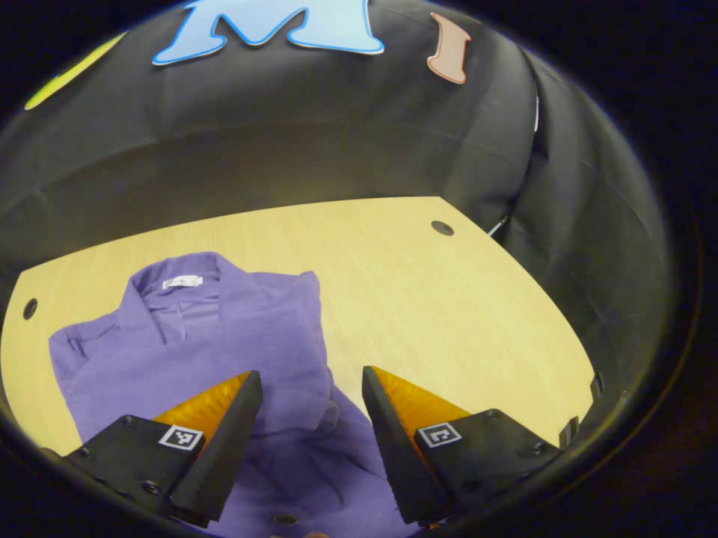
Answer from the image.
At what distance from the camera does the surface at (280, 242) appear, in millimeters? Somewhere near 354 millimeters.
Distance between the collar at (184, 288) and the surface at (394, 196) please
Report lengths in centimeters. ~49.2 centimeters
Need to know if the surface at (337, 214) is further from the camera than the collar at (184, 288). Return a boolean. true
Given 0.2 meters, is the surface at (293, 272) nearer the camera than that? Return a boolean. false
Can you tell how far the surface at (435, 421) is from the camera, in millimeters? That's 80 millimeters.
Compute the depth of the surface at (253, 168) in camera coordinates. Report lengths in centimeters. I'd say 37.1 centimeters.
